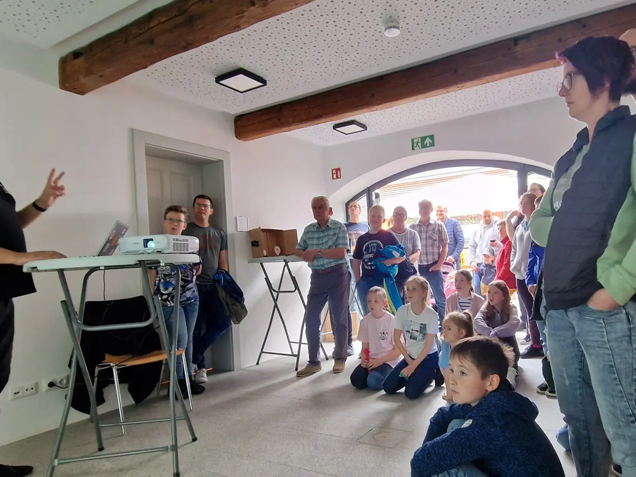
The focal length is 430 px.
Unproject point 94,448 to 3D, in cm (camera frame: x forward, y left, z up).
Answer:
(235, 116, -110)

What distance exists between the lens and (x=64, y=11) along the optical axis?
2.36 meters

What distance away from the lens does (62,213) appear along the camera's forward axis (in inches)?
112

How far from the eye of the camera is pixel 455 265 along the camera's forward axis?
4.71 m

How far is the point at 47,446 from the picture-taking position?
2433 millimetres

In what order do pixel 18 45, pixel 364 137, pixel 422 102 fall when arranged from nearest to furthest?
pixel 18 45, pixel 422 102, pixel 364 137

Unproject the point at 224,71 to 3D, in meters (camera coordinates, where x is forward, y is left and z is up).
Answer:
(3.16, 0.66, 1.19)

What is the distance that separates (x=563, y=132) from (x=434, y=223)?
4.72ft

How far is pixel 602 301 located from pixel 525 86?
3.19 meters

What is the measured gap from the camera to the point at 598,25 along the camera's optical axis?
2500mm

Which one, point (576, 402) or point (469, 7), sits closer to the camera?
point (576, 402)

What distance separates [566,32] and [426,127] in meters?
2.10

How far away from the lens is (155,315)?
6.24ft

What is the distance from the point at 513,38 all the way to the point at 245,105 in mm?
2169

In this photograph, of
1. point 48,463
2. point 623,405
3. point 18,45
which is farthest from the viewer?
point 18,45

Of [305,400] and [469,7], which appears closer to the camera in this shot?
[469,7]

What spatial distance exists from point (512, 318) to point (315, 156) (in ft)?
10.3

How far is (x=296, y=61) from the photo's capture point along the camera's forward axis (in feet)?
9.84

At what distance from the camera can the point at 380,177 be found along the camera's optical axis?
5430mm

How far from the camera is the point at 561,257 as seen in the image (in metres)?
1.09

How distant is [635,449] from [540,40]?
2589 millimetres

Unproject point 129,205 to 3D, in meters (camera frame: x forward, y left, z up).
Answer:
(3.24, 1.35, 0.24)
